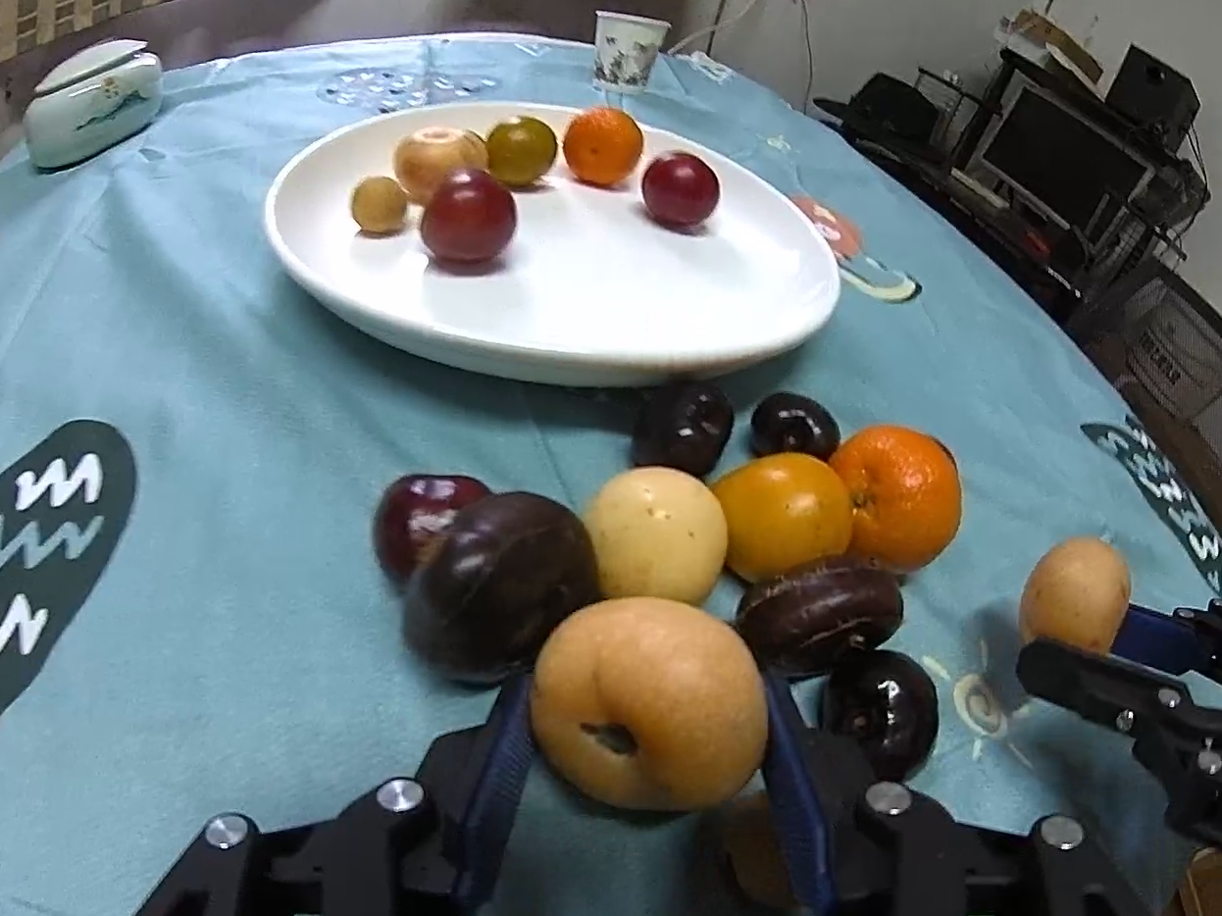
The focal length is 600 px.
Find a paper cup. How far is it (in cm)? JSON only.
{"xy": [629, 45], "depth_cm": 43.0}
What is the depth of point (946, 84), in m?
1.017
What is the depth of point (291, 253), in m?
0.158
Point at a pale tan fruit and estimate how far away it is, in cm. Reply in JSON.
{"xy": [650, 704], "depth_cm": 9.7}
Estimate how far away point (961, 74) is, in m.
1.064
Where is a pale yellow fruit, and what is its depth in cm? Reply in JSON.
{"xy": [1081, 585], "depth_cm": 13.5}
